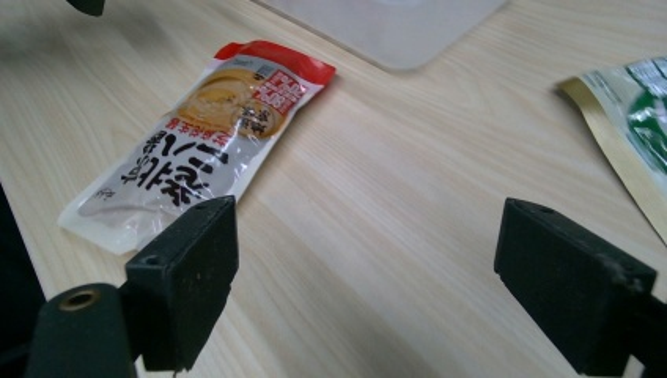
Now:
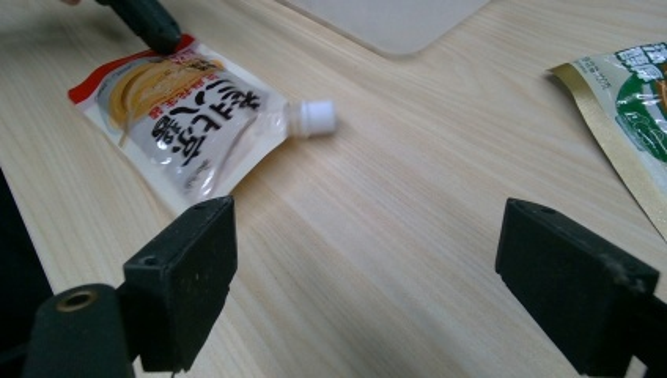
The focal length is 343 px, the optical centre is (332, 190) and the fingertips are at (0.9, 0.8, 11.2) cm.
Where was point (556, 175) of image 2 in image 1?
[564, 196]
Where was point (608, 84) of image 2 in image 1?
[618, 99]
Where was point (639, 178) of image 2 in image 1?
[652, 199]
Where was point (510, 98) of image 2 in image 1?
[517, 114]
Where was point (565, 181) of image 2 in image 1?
[574, 202]
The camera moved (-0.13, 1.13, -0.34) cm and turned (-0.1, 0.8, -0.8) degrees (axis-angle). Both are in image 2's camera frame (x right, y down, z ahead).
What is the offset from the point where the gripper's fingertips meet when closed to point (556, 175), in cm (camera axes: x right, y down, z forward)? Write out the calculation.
Same point in image 1: (564, 196)
Lens distortion: small
Corrected for the turn = (564, 196) rotated by (0.1, -0.8, 0.8) degrees = (557, 199)
Parallax in y = 199 − 175 = 24 px
Pixels from centre = 199 − 190 = 9 px
Depth = (focal length × move down − pixels from centre × move ahead) / parallax = (343 × 1.13 − 9 × (-0.34)) / 24 = (387.59 − (-3.06)) / 24 = 390.65 / 24 = 16.3 cm
Right of the camera ≈ 10.8 cm
Down from the camera ≈ -0.7 cm
Offset = (right, down, depth) − fingertips = (10.8, -0.7, 16.3) − (0.9, 0.8, 11.2) = (9.9, -1.5, 5.1) cm
Between the fingers? no
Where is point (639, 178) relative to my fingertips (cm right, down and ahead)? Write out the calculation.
Same point in image 1: (652, 199)
Lens distortion: small
Corrected for the turn = (652, 199) rotated by (0.1, -0.8, 0.8) degrees = (643, 203)
Parallax in y = 203 − 178 = 25 px
Pixels from centre = 203 − 190 = 13 px
Depth = (focal length × move down − pixels from centre × move ahead) / parallax = (343 × 1.13 − 13 × (-0.34)) / 25 = (387.59 − (-4.42)) / 25 = 392.01 / 25 = 15.7 cm
Right of the camera ≈ 14.2 cm
Down from the camera ≈ -0.5 cm
Offset = (right, down, depth) − fingertips = (14.2, -0.5, 15.7) − (0.9, 0.8, 11.2) = (13.3, -1.3, 4.5) cm
Between the fingers? no
